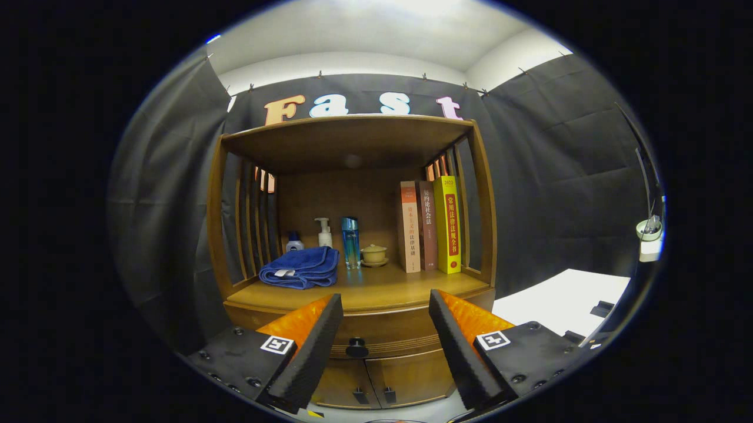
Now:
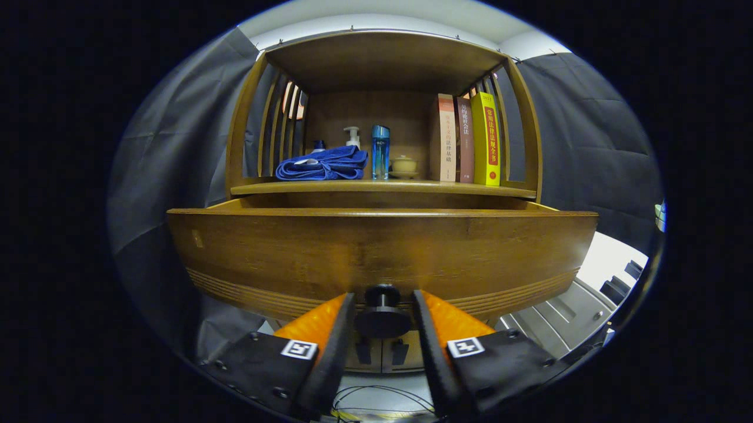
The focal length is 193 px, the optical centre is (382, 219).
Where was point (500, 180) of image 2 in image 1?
[461, 268]
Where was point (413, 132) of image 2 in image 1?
[380, 216]
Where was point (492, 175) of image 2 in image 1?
[453, 264]
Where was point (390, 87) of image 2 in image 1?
[354, 168]
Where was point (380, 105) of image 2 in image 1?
[346, 188]
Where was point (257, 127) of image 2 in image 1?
[233, 197]
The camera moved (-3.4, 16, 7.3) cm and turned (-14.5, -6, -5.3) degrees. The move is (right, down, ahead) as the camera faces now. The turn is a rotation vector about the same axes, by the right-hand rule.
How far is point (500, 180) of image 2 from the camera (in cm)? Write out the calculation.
Match in image 1: (461, 268)
Lens distortion: too large to triangulate
Estimated depth ~ 40.0 cm
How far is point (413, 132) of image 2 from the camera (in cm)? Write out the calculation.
Match in image 1: (380, 216)
Lens distortion: too large to triangulate
Estimated depth ~ 61.3 cm
